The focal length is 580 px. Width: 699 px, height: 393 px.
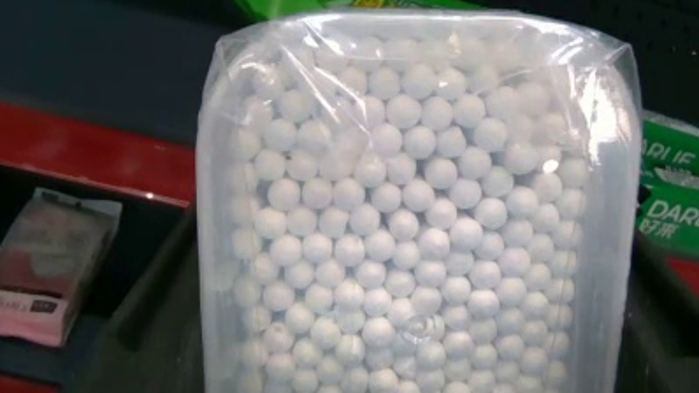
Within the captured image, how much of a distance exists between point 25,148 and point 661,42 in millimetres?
591

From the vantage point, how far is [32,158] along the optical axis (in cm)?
35.3

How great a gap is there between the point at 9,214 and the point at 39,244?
9.0cm

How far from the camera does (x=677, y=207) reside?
366 mm

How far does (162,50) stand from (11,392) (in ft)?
1.60

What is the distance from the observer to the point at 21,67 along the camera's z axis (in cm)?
36.6

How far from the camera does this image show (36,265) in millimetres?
714

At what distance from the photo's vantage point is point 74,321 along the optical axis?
702 millimetres

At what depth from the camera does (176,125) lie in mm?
360

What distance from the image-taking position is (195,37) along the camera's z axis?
433 millimetres

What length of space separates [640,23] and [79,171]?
54.2 centimetres

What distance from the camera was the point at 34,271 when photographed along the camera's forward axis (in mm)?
710

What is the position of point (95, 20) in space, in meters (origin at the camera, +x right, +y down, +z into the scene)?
(-0.185, -0.129, 0.420)

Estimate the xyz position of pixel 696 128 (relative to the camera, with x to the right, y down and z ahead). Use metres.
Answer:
(0.254, -0.049, 0.419)

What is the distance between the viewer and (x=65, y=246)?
73.6 cm

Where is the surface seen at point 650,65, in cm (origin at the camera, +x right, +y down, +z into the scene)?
(31.8, -13.8, 60.6)

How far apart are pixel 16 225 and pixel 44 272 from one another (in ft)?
0.30

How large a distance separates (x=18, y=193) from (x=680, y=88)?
2.787ft
